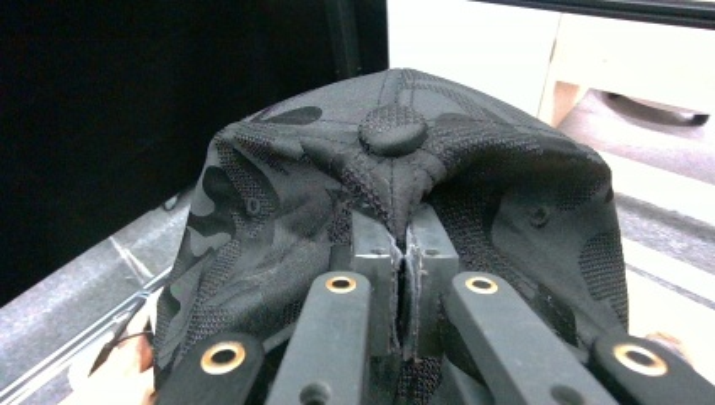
Give me the range from the camera to the surface at 26,124.
Options: 105 cm | 43 cm | 67 cm | 27 cm
105 cm
Estimate the depth separation of the surface at 122,259 relative to the cap at 397,178.
Options: 97 cm | 68 cm | 139 cm | 199 cm
139 cm
Guess how far the surface at 655,66 is from the lens.
Options: 55 cm | 239 cm | 114 cm
114 cm
